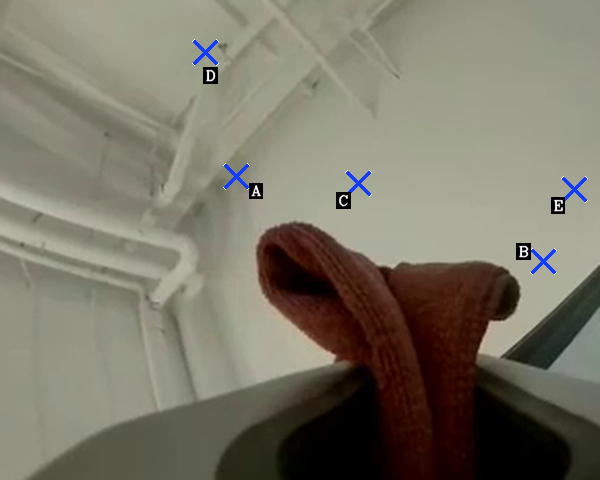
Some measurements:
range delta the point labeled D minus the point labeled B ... 0.79 metres
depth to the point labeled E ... 0.79 metres
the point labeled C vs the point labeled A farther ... the point labeled A
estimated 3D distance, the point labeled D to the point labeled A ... 0.83 metres
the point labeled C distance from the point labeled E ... 0.95 metres
